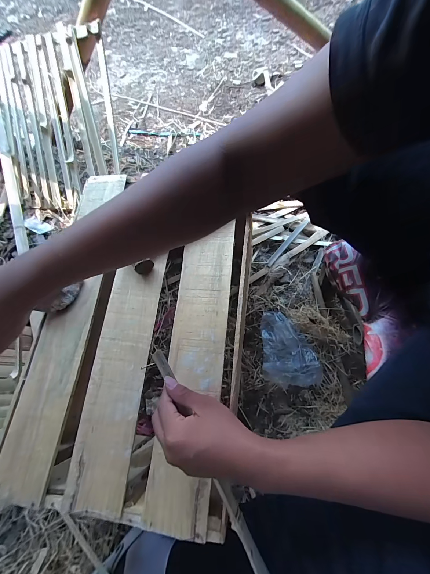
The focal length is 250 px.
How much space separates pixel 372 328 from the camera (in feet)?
1.578

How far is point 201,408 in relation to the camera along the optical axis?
30.2 centimetres

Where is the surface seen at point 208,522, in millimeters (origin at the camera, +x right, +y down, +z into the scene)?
(-9, 314, 331)

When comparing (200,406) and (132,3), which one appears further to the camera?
(132,3)

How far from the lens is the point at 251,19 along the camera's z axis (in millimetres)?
1255

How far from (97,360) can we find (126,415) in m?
0.100

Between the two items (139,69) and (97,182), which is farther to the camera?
(139,69)

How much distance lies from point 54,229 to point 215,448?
948mm

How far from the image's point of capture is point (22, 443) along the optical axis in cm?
38.4

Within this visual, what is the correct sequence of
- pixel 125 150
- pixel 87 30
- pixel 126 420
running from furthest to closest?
pixel 125 150, pixel 87 30, pixel 126 420

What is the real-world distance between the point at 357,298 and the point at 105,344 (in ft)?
1.634

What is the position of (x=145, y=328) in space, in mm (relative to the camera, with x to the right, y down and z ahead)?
(-118, 71, 421)

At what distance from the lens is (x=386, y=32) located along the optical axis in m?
0.150

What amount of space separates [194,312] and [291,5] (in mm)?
823

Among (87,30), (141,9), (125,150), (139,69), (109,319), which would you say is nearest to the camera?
(109,319)

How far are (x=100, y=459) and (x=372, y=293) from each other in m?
0.567

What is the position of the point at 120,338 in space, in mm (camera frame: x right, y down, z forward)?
(-160, 88, 420)

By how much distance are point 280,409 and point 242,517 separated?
372 millimetres

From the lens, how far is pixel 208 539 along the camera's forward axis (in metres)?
0.328

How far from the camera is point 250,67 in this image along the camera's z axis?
113.6 centimetres

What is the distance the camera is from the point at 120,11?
1.396m

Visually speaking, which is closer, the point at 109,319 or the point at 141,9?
the point at 109,319

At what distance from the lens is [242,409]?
2.205ft
